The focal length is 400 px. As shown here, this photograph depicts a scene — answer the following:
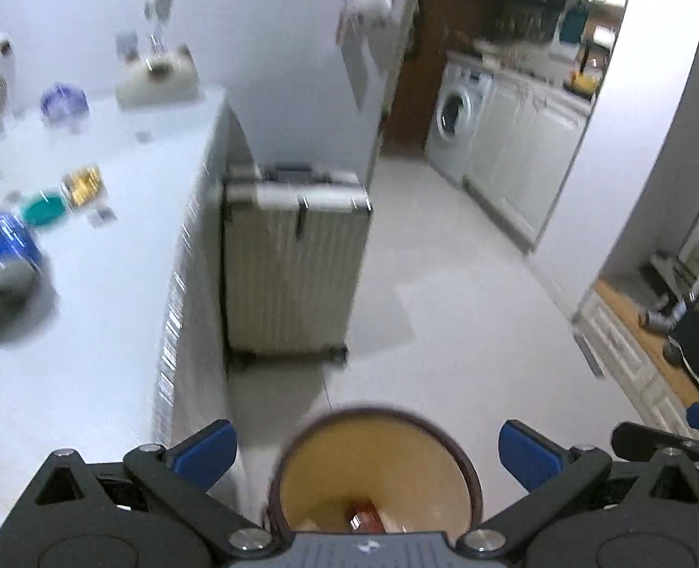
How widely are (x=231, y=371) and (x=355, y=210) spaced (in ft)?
1.958

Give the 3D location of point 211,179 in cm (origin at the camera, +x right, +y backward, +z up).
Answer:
(-19.4, -52.5, 15.1)

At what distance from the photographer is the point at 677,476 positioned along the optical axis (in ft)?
0.209

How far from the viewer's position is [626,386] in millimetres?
1267

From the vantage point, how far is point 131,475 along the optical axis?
7.9 cm

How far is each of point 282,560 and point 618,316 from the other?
1.688 m

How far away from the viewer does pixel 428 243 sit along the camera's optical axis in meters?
1.910

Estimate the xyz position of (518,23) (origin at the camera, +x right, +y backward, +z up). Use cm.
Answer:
(124.2, -237.6, 205.5)

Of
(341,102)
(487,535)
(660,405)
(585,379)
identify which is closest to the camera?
(487,535)

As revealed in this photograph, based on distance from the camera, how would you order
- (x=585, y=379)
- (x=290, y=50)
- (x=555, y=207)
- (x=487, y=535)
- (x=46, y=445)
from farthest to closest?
(x=555, y=207) → (x=585, y=379) → (x=290, y=50) → (x=46, y=445) → (x=487, y=535)

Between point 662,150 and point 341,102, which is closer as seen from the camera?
point 341,102

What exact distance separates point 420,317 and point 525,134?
4.111 ft

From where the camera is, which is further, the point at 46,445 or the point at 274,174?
the point at 274,174

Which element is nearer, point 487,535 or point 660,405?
point 487,535

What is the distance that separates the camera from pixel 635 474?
0.070m

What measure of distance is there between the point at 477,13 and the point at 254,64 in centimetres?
265.2

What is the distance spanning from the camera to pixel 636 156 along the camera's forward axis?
1.216 metres

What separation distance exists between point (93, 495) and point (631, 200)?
1.720m

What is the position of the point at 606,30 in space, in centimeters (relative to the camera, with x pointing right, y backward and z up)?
(117.0, -129.5, 125.4)

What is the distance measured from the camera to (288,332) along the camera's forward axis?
1.091 meters

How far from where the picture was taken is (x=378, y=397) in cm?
113.0

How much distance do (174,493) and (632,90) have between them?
6.040 feet

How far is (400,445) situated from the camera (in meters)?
0.509
